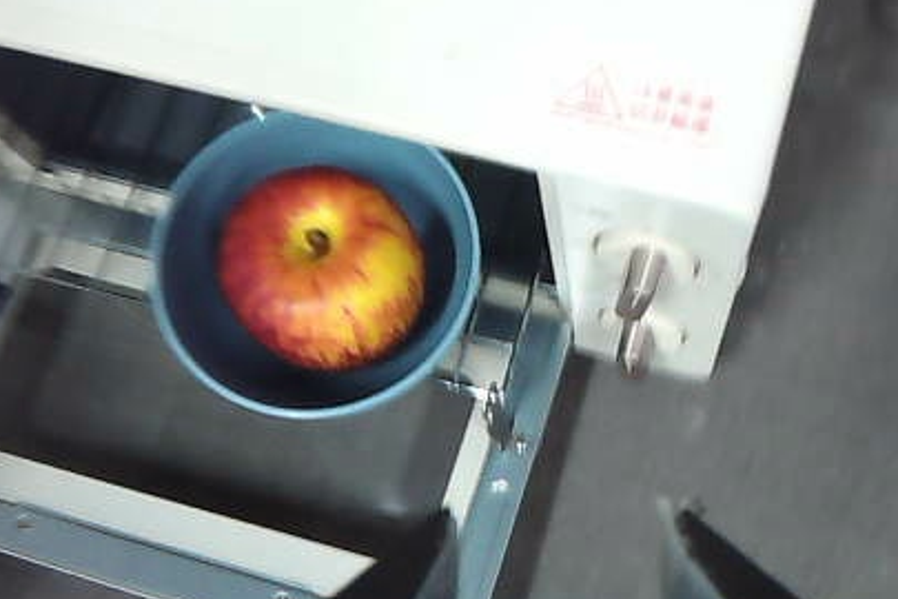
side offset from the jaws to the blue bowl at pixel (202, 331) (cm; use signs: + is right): -13.3
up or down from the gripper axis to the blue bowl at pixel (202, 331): down
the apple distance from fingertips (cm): 24.4
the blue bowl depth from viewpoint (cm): 36.6
